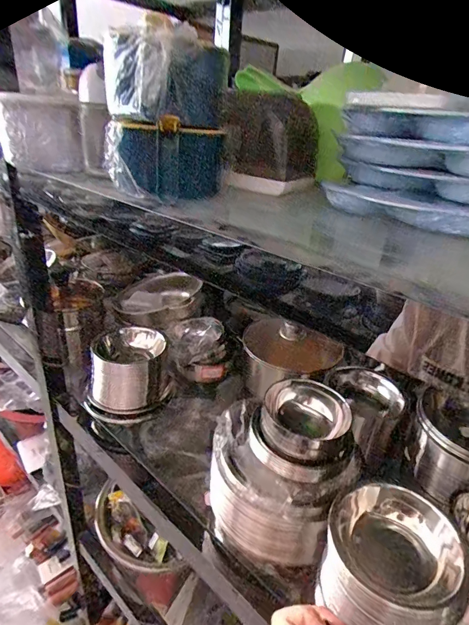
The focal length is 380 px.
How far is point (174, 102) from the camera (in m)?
0.369
